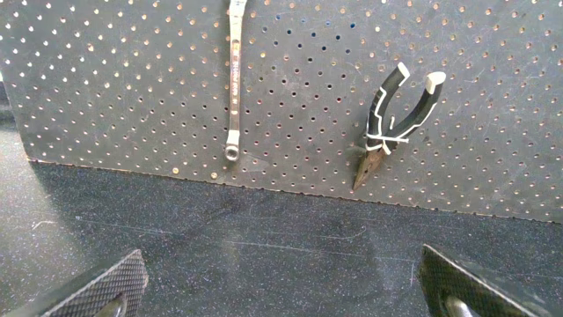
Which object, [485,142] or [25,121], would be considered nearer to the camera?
[485,142]

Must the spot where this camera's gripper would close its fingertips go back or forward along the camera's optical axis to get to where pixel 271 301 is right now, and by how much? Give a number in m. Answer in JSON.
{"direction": "forward", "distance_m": 0.151}

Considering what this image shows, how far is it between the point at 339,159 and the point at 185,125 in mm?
196

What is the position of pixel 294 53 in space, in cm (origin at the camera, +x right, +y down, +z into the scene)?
(2.0, -11.4, 30.6)

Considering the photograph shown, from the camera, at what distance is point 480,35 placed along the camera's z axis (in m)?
0.287

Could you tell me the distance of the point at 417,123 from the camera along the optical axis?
28.6 centimetres

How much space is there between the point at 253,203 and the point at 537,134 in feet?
1.120

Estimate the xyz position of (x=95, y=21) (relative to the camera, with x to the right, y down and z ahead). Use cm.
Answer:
(-19.5, -14.9, 30.6)

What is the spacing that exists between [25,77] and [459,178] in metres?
0.546

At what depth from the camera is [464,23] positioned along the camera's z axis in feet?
0.929

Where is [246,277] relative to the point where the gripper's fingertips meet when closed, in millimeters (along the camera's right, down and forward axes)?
(-27, 75, 170)

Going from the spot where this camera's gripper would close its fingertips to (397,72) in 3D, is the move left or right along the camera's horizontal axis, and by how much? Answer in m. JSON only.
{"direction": "right", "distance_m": 0.111}

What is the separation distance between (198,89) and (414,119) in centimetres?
23.8

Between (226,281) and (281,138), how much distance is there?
172 millimetres

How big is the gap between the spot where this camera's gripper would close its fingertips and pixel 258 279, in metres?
0.186

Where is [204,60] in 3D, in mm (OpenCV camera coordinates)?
(-79, -110, 316)

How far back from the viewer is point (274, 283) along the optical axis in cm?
26.4

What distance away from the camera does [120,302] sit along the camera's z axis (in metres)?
0.088

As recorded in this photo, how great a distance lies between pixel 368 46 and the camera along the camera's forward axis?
0.978 feet

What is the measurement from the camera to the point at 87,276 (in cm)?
7.7

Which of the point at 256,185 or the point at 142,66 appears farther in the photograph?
the point at 256,185

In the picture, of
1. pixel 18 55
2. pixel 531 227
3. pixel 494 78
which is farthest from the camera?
pixel 531 227

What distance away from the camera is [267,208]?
0.354m

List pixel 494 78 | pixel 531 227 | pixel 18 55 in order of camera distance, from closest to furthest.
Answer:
pixel 494 78 < pixel 18 55 < pixel 531 227

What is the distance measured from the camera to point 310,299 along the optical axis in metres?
0.252

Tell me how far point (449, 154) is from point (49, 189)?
1.612ft

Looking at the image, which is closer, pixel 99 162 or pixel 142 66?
pixel 142 66
